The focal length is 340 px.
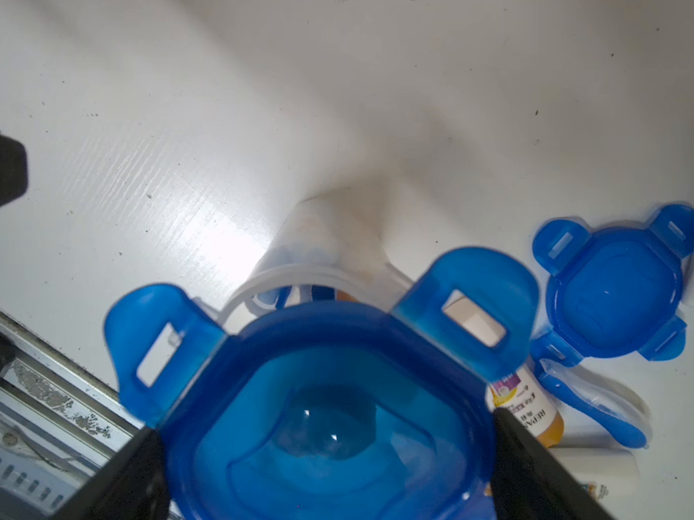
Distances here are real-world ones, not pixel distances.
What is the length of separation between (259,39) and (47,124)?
5.44 inches

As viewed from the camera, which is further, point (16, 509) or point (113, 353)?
point (16, 509)

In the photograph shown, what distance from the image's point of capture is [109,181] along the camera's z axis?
0.667 feet

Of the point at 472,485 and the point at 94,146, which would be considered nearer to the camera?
the point at 472,485

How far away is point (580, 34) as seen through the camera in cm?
20.2

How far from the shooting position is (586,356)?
0.259 metres

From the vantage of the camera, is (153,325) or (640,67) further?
(640,67)

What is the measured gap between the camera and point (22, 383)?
0.240 m

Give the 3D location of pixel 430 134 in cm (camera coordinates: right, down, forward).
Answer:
(5.1, -7.3, 21.2)

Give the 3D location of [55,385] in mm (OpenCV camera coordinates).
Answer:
(-215, 86, 243)

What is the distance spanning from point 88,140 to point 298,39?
14.0cm

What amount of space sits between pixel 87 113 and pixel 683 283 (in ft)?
1.311

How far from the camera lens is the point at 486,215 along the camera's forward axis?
230 mm

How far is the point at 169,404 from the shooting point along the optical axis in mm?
80

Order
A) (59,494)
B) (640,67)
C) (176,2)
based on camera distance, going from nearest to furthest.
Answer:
1. (176,2)
2. (640,67)
3. (59,494)

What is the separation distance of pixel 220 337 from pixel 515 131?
212mm

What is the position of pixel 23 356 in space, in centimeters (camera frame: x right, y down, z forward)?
(-23.3, 6.4, 23.4)

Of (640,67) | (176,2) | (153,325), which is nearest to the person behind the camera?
(153,325)

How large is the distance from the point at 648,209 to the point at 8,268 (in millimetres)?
426

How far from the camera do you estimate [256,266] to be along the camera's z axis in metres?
0.217

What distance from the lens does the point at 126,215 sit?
211 millimetres

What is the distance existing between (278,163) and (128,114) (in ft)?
0.307

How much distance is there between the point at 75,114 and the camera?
0.625 ft
